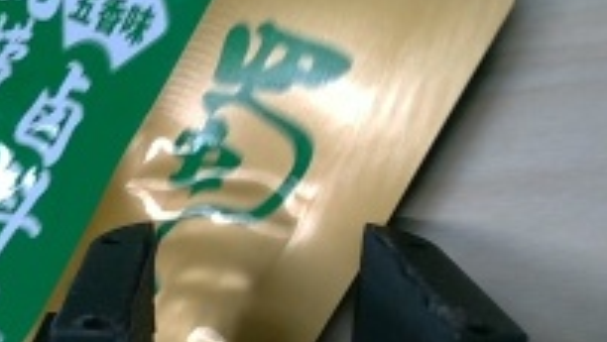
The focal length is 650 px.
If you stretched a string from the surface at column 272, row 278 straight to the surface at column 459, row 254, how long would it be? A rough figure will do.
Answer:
0.03 meters
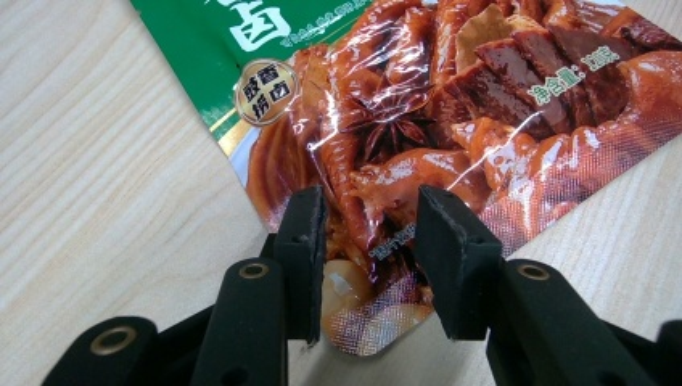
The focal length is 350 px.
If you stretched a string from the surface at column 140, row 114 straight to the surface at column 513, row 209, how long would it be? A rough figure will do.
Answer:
0.14 meters
